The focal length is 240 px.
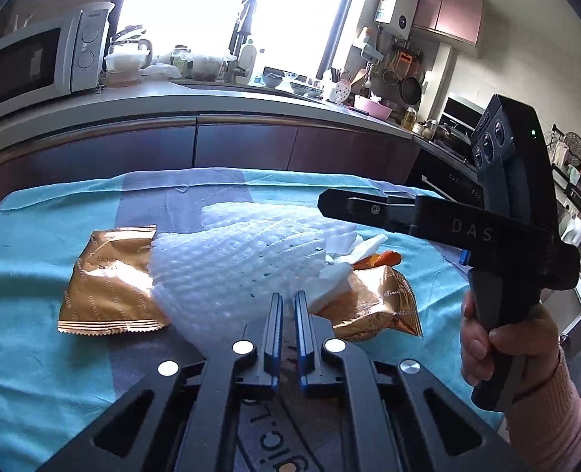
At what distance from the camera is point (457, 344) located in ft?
0.645

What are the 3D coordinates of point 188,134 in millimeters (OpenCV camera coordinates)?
(-243, -246, 509)

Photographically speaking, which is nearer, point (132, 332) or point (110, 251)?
point (132, 332)

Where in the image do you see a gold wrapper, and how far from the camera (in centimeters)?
[107,287], 13.5 centimeters

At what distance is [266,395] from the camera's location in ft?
0.215

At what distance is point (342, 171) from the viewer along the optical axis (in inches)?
40.79

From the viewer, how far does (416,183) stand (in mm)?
1421

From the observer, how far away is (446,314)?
0.225 metres

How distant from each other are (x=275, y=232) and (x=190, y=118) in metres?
0.489

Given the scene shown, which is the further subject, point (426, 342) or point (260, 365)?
point (426, 342)

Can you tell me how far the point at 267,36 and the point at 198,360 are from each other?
1521 millimetres

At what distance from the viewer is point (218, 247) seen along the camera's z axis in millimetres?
143

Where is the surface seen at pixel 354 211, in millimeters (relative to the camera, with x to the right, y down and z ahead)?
(37, -14, 138)

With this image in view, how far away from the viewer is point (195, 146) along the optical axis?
1.785ft

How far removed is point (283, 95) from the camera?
3.473ft

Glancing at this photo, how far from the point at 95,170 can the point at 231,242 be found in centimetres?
48.4

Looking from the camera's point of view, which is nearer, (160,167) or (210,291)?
(210,291)

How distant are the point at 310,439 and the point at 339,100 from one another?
5.221ft
